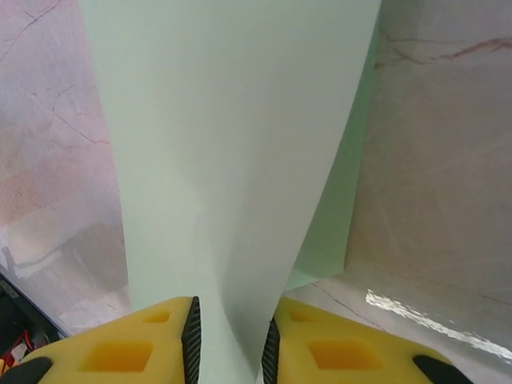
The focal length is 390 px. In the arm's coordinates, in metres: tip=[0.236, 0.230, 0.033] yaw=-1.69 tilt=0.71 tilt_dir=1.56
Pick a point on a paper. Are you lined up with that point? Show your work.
Paper: at (229, 40)
Going straight down, the gripper lands at: (276, 270)
Offset right in the image ≈ -0.019 m
Offset up in the image ≈ 0.058 m
Image right, in the arm's axes = (cos(yaw), sin(yaw)) = (cos(-1.69), sin(-1.69)) = (-0.119, -0.993)
Image up, in the arm's axes = (-sin(yaw), cos(yaw)) = (0.993, -0.119)
Move = offset right * image right + offset up * image up = -0.019 * (-0.119, -0.993) + 0.058 * (0.993, -0.119) = (0.060, 0.012) m
Goal = tip + move = (0.236, 0.230) + (0.060, 0.012) = (0.296, 0.242) m
Length of the move = sqrt(0.060^2 + 0.012^2) = 0.061 m
Lined up (within 0.02 m)? 0.061 >= 0.02, so no
